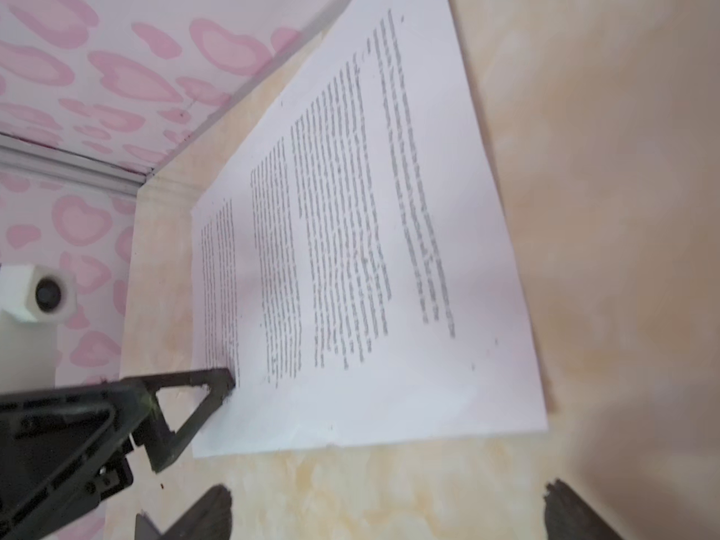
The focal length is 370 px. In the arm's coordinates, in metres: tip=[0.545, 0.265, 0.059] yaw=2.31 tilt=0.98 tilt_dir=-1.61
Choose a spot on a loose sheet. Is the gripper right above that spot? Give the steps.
Loose sheet: pixel (374, 246)
Going straight down, the gripper lands at: (477, 467)
Error right in the image ~ -0.048 m
Error up in the image ~ 0.081 m
Image right, in the arm's axes = (cos(yaw), sin(yaw)) = (cos(2.31), sin(2.31)) = (-0.674, 0.739)
Image up, in the arm's axes = (-sin(yaw), cos(yaw)) = (-0.739, -0.674)
Move = error right * image right + error up * image up = -0.048 * (-0.674, 0.739) + 0.081 * (-0.739, -0.674) = (-0.028, -0.090) m
Goal = tip + move = (0.545, 0.265) + (-0.028, -0.090) = (0.517, 0.175) m
Length of the move = sqrt((-0.028)**2 + (-0.090)**2) = 0.094 m
Lined up (within 0.02 m)? 0.094 >= 0.02, so no
